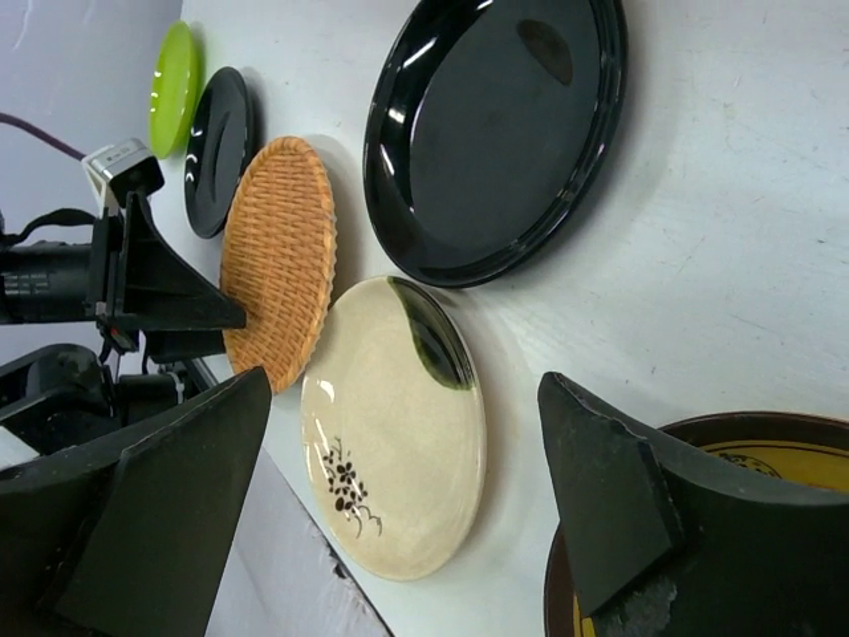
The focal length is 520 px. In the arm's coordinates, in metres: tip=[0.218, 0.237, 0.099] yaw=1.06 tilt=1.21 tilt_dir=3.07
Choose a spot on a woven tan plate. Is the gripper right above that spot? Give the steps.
Woven tan plate: pixel (279, 259)
Spot straight below the gripper: (569, 387)
Error right in the image ≈ -0.219 m
Error up in the image ≈ 0.088 m
Image right, in the arm's axes = (cos(yaw), sin(yaw)) = (cos(1.06), sin(1.06)) = (0.489, 0.872)
Image up, in the arm's axes = (-sin(yaw), cos(yaw)) = (-0.872, 0.489)
Move = error right × image right + error up × image up = -0.219 × (0.489, 0.872) + 0.088 × (-0.872, 0.489) = (-0.184, -0.148) m
Goal = tip + move = (0.218, 0.237) + (-0.184, -0.148) = (0.034, 0.089) m
Length of the move = √((-0.184)² + (-0.148)²) = 0.236 m
Lined up (within 0.02 m)? 0.236 ≥ 0.02, so no
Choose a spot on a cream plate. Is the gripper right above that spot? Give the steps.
Cream plate: pixel (393, 421)
Spot straight below the gripper: (569, 387)
Error right in the image ≈ -0.110 m
Error up in the image ≈ -0.018 m
Image right, in the arm's axes = (cos(yaw), sin(yaw)) = (cos(1.06), sin(1.06)) = (0.489, 0.872)
Image up, in the arm's axes = (-sin(yaw), cos(yaw)) = (-0.872, 0.489)
Move = error right × image right + error up × image up = -0.110 × (0.489, 0.872) + (-0.018) × (-0.872, 0.489) = (-0.038, -0.105) m
Goal = tip + move = (0.218, 0.237) + (-0.038, -0.105) = (0.180, 0.132) m
Length of the move = √((-0.038)² + (-0.105)²) = 0.112 m
Lined up (within 0.02 m)? 0.112 ≥ 0.02, so no
